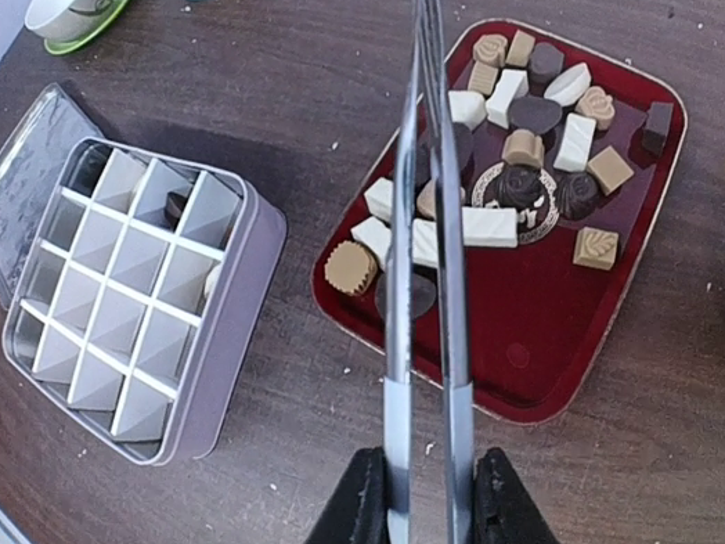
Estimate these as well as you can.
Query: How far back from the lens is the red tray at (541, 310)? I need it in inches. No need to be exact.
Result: 10 inches.
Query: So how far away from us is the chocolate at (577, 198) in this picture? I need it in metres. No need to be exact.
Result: 0.27 metres.
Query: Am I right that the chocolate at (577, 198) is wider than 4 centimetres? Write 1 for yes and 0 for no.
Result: 0
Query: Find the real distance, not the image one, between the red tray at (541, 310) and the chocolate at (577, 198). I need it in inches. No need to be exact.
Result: 3 inches.
